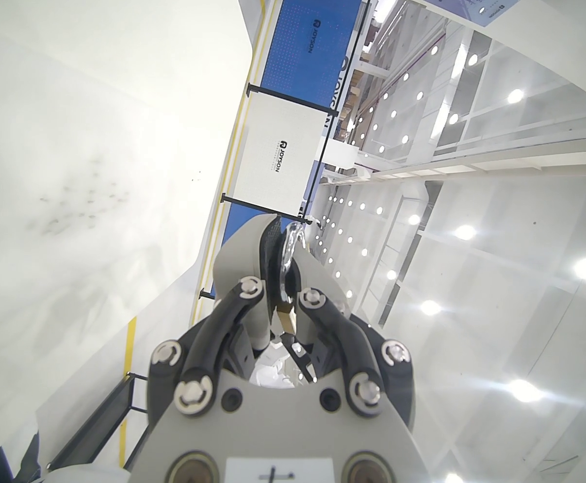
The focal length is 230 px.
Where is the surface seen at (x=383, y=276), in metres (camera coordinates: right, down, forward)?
(3.785, 1.441, 9.717)

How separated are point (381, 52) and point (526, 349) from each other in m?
12.690

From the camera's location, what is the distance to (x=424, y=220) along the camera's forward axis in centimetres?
906.0

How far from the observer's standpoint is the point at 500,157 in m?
5.704

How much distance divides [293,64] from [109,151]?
3.272 meters

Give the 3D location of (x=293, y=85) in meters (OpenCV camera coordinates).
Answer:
(0.010, -1.944, 2.823)

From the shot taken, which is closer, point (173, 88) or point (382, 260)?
point (173, 88)

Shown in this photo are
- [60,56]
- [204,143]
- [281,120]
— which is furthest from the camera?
[281,120]

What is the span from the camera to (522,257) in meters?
6.184

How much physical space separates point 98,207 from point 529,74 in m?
9.625

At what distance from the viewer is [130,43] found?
0.671 feet

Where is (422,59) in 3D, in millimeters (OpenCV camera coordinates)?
(5309, -7416, 9084)

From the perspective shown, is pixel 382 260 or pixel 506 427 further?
pixel 382 260

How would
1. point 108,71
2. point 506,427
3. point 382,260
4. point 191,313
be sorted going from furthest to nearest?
point 382,260
point 506,427
point 191,313
point 108,71

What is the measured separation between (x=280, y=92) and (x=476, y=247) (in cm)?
767.7

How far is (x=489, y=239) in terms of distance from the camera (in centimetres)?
697.5

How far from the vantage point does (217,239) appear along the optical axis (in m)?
3.567

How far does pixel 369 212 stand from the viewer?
10.847 meters

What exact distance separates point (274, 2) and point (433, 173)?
7.814m

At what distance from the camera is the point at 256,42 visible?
2.510 m

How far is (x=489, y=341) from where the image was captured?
6.476 metres

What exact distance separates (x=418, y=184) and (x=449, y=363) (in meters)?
6.460

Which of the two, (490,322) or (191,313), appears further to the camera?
(490,322)
